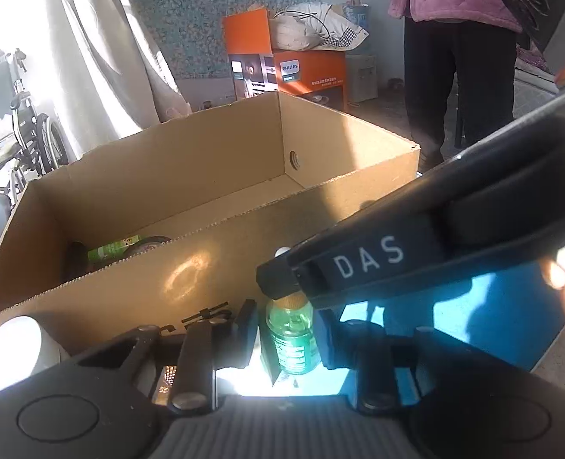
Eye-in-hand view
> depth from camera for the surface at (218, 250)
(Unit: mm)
171 mm.
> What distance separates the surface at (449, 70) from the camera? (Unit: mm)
750 mm.
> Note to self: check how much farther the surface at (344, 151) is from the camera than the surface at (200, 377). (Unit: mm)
215 mm.
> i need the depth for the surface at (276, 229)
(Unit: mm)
182 mm.
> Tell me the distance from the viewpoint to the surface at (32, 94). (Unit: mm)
1149 mm.
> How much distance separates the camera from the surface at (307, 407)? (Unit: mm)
59 mm.
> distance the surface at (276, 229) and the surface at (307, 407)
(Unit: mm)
129 mm.
